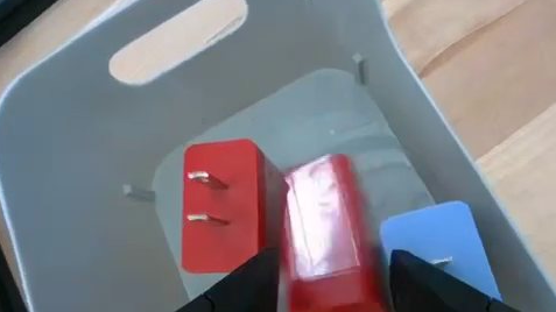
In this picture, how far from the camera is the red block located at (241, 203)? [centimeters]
12.5 centimetres.
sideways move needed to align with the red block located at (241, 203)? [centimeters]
Left: 2.9 centimetres.
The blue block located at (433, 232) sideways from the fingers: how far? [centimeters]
Right: 2.8 centimetres.
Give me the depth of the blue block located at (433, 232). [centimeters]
10.8 centimetres.
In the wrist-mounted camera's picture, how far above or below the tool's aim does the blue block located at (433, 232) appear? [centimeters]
Up: 1.0 centimetres.
